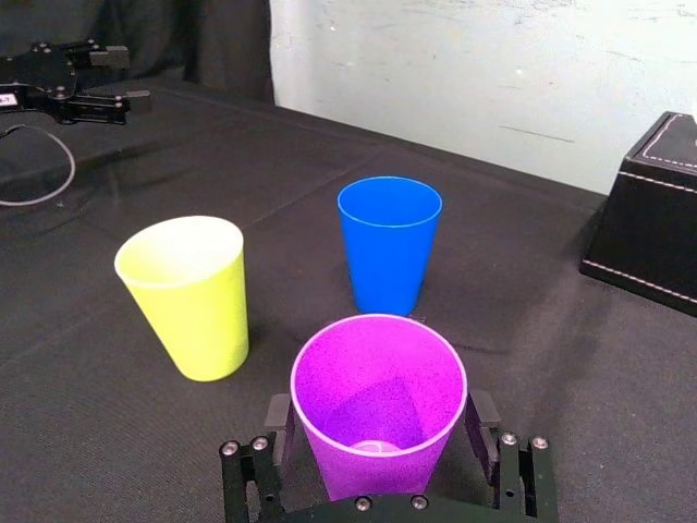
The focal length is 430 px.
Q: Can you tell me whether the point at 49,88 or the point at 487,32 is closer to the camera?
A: the point at 49,88
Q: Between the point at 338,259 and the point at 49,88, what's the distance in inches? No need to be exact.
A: 11 inches
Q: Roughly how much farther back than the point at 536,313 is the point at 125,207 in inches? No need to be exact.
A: 5 inches
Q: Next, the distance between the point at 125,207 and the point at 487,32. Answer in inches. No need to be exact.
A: 23 inches
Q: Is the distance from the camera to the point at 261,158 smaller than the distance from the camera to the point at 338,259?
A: no
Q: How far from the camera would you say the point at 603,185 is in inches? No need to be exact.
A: 26 inches
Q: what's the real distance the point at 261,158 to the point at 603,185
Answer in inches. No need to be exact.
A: 21 inches
